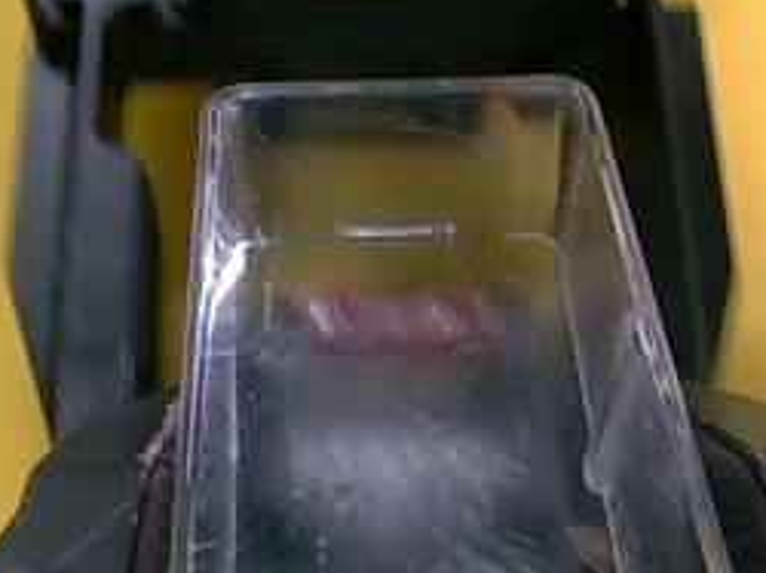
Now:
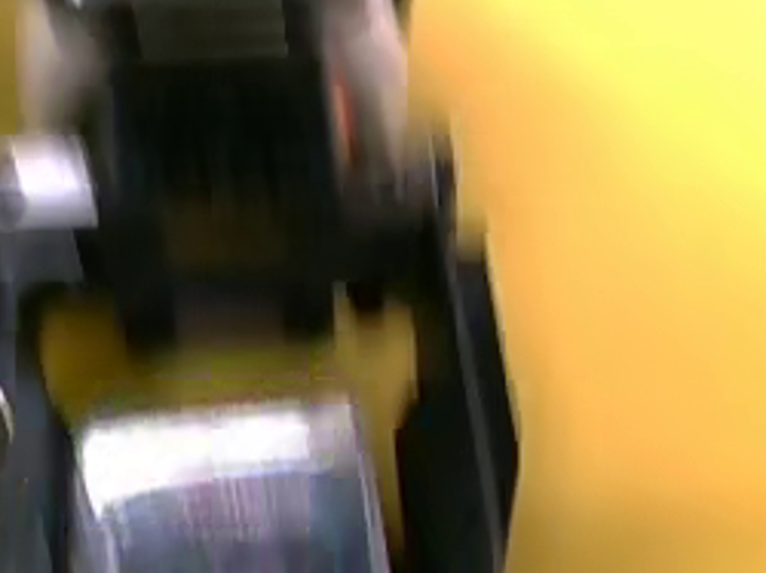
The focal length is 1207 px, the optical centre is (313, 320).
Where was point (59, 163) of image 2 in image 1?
out of view
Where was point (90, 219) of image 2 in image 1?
out of view
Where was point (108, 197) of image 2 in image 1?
out of view
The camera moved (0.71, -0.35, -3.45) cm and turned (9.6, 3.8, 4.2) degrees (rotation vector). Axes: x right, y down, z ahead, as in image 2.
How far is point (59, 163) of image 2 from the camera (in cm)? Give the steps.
Match in image 1: out of view, so can't triangulate
Depth by eye ≈ 17.8 cm
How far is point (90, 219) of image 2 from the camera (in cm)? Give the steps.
Match in image 1: out of view, so can't triangulate
Depth by eye ≈ 17.5 cm
